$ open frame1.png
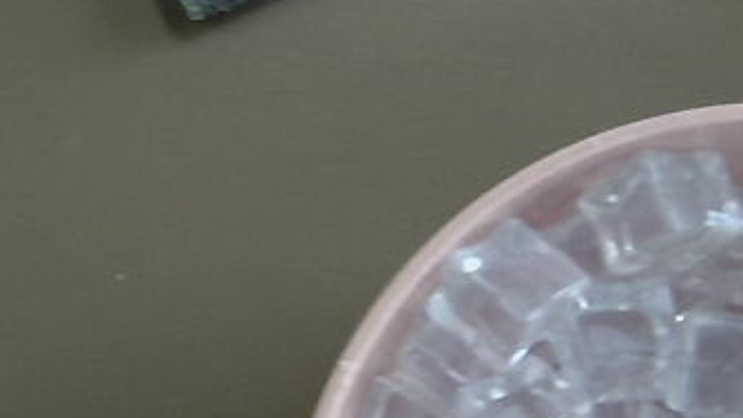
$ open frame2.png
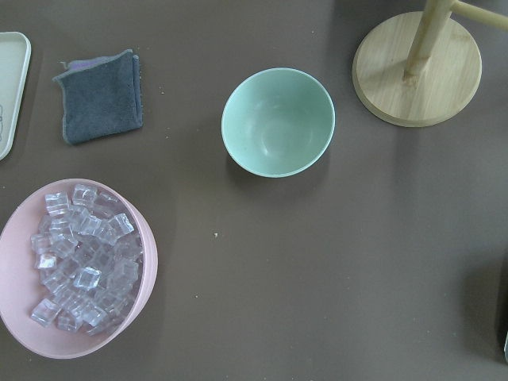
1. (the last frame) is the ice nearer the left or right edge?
Left
